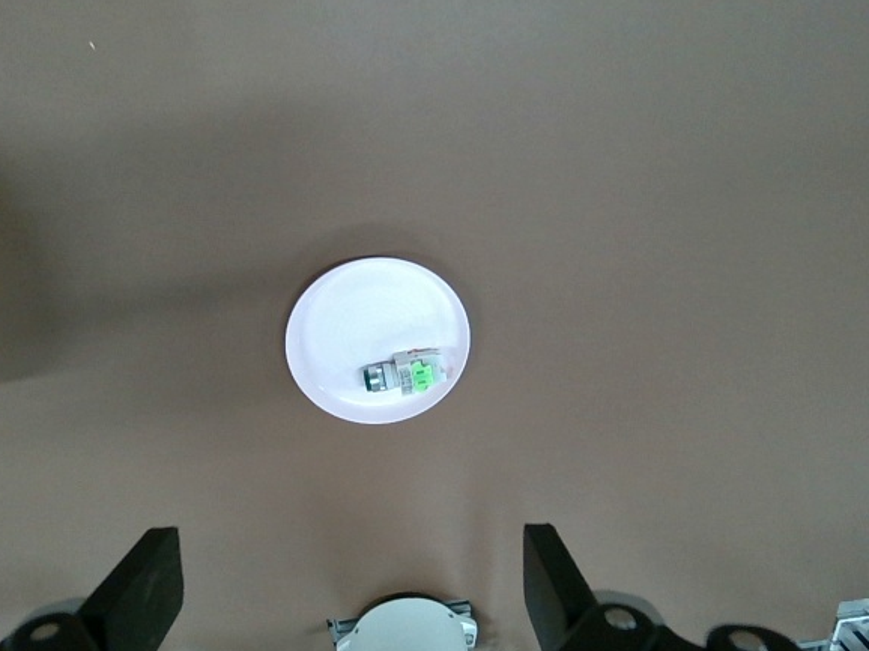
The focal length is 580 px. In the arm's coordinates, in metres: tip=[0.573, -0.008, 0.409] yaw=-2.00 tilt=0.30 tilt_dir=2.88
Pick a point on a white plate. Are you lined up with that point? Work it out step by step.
White plate: at (376, 307)
Spot straight below the gripper: (350, 210)
Gap right in the image ≈ 0.022 m
Gap up in the image ≈ -0.097 m
Image right, in the arm's axes = (cos(yaw), sin(yaw)) = (cos(-2.00), sin(-2.00)) = (-0.416, -0.909)
Image up, in the arm's axes = (-sin(yaw), cos(yaw)) = (0.909, -0.416)
Move = gap right × image right + gap up × image up = 0.022 × (-0.416, -0.909) + (-0.097) × (0.909, -0.416) = (-0.097, 0.020) m
Goal = tip + move = (0.573, -0.008) + (-0.097, 0.020) = (0.476, 0.012) m
Distance to move = √((-0.097)² + 0.020²) = 0.099 m
Lined up (within 0.02 m)? 0.099 ≥ 0.02, so no
